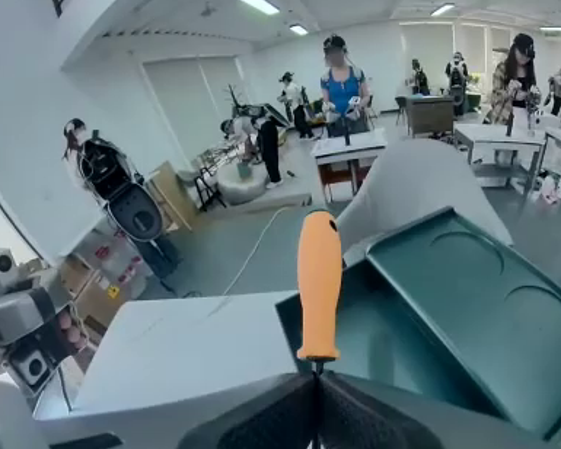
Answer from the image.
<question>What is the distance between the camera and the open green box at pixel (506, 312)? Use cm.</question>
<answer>11.5 cm.</answer>
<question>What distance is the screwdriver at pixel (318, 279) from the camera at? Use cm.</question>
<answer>10.7 cm.</answer>
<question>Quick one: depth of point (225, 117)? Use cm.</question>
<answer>459.6 cm.</answer>
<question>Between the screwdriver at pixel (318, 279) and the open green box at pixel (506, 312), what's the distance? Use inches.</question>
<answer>6.8 in.</answer>
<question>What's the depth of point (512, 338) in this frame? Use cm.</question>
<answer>9.7 cm.</answer>
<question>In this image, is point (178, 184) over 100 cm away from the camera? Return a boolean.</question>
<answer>True</answer>
